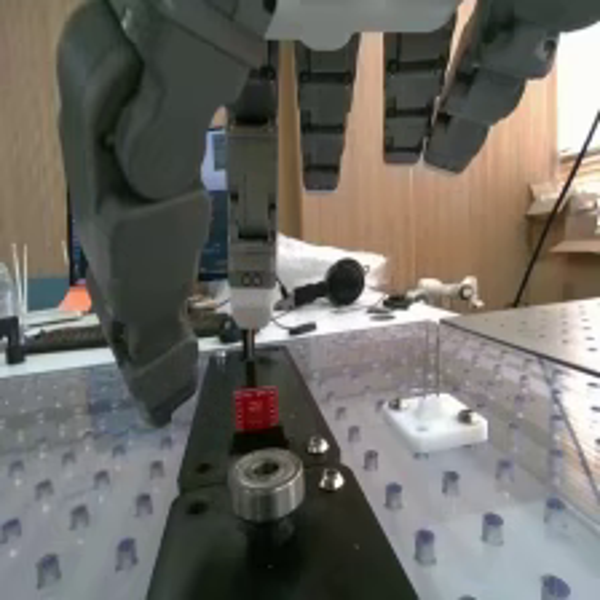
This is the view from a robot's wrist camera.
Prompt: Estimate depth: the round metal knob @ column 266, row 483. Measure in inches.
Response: Maybe 4.3 in.

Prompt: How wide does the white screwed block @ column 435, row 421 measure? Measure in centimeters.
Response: Approximately 2.6 cm.

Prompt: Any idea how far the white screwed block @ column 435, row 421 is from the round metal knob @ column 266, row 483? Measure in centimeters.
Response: roughly 10.1 cm

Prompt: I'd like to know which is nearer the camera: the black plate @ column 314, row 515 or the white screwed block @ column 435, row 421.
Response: Going with the black plate.

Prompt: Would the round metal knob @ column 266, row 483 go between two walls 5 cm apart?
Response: Yes.

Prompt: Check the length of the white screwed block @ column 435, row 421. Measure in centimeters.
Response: Maybe 4.3 cm.

